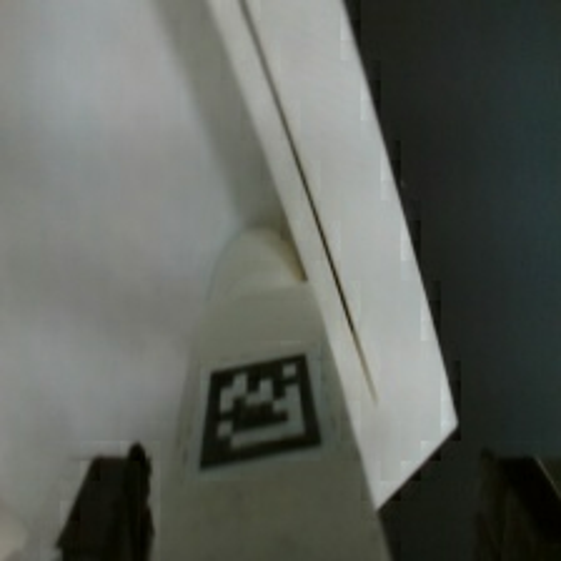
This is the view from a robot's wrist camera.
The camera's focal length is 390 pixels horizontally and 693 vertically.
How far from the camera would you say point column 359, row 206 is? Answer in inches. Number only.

4.4

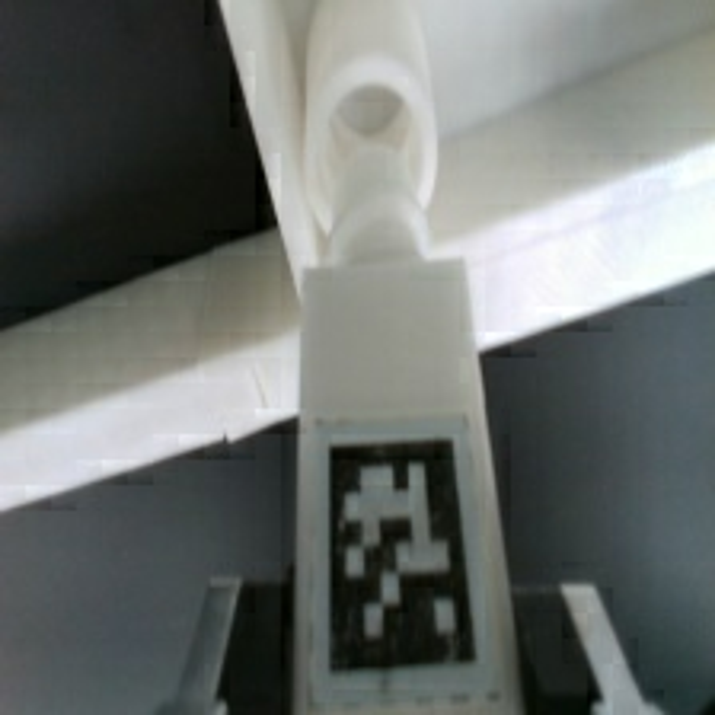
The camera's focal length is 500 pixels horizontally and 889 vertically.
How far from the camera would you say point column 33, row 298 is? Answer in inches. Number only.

6.9

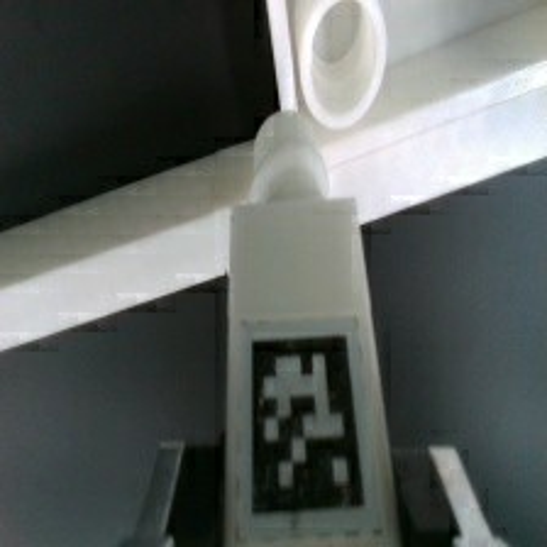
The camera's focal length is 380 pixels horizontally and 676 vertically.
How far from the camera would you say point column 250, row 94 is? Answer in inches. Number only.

7.1

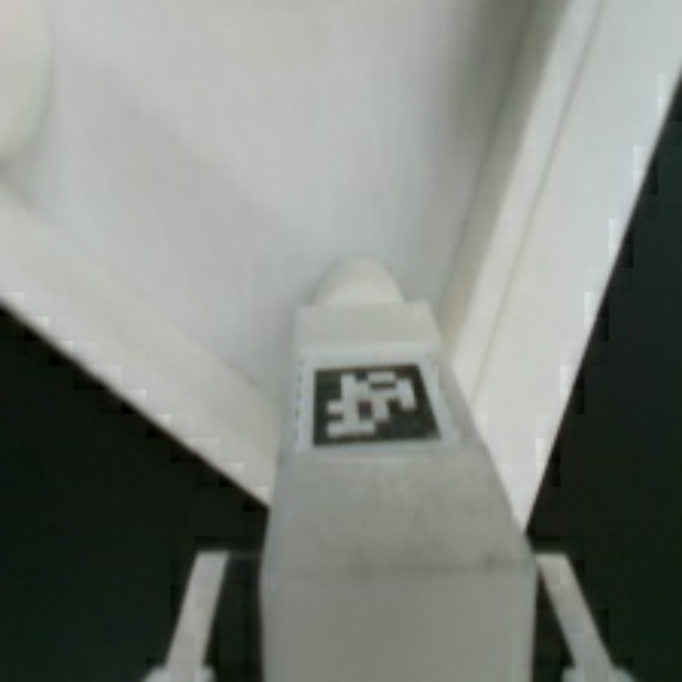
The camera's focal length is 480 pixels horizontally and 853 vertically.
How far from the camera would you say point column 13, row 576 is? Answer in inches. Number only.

6.5

